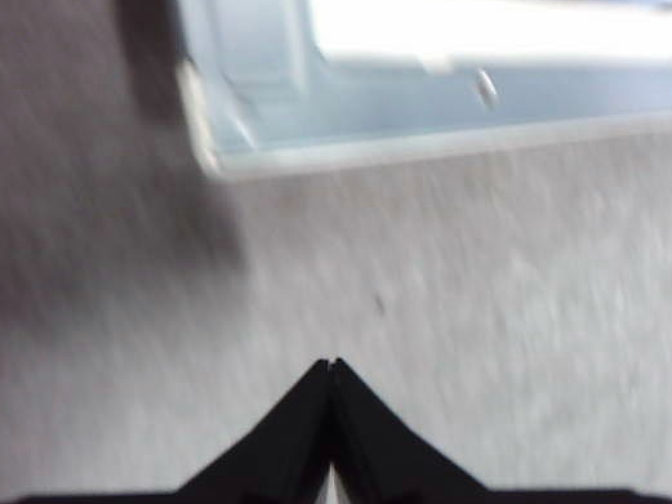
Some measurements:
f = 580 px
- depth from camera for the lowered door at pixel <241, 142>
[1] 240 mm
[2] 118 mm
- 2
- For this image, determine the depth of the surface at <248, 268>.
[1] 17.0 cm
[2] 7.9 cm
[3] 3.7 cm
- 1
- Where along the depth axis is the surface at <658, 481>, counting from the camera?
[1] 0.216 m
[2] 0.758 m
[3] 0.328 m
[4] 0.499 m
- 3
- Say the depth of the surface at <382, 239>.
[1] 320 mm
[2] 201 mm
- 2
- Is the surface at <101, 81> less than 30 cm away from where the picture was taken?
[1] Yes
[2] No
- 1
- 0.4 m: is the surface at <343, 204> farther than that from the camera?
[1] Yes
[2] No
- 2
